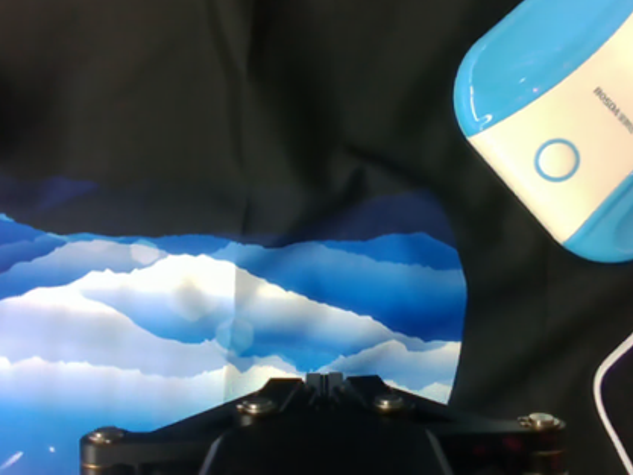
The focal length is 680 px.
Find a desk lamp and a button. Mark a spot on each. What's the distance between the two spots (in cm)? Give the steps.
Desk lamp: pixel (606, 102), depth ≈ 41.8 cm
Button: pixel (556, 161), depth ≈ 42.2 cm
Gap in the image plane ≈ 4.6 cm
Depth gap = 42.2 − 41.8 = 0.4 cm
Distance = √(gap in the image plane² + depth gap²) = √(4.6² + 0.4²) = 4.6 cm
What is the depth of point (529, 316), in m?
0.45
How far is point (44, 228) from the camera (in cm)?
44.5
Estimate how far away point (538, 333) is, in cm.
45.3
